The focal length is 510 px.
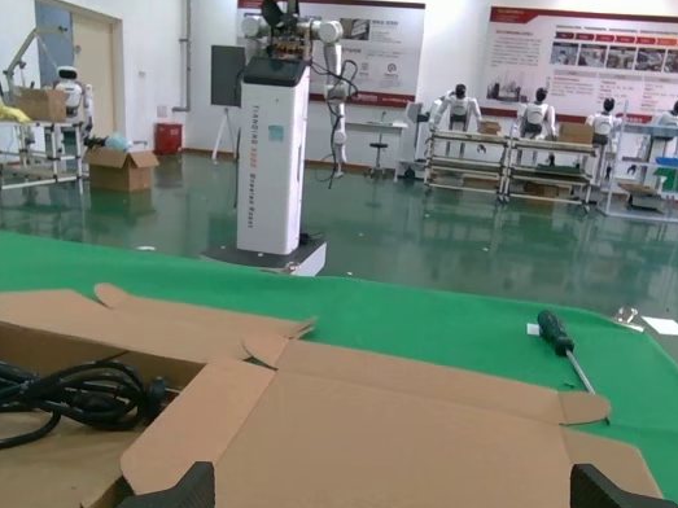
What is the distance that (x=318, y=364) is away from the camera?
0.437 meters

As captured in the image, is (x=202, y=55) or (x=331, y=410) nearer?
(x=331, y=410)

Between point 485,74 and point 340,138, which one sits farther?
point 485,74

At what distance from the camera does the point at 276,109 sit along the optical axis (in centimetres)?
246.0

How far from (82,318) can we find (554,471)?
0.473 metres

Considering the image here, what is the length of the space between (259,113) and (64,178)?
349.4 centimetres

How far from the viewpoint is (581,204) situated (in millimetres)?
6048

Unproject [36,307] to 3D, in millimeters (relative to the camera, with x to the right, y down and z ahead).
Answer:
(-319, 57, 541)

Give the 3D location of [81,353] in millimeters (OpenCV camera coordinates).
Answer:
(-236, 91, 468)

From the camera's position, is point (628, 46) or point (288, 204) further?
point (628, 46)

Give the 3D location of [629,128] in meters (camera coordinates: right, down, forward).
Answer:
(3.475, -1.499, 5.963)

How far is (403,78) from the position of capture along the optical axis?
6.608 metres

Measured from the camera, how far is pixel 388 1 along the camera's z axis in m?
6.478

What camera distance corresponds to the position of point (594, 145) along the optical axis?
6.020 m

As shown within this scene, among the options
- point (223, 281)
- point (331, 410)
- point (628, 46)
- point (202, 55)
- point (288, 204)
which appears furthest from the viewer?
point (202, 55)

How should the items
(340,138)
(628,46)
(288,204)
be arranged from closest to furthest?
(288,204) → (340,138) → (628,46)

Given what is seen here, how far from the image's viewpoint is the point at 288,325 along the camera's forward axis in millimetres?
631

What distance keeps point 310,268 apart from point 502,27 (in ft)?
16.780

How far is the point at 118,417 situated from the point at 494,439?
0.978 feet

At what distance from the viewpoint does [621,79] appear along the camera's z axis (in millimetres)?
6152

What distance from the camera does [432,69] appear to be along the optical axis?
6553 mm

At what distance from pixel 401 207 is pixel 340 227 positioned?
1118 mm

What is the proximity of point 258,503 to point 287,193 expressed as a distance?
2.317 meters
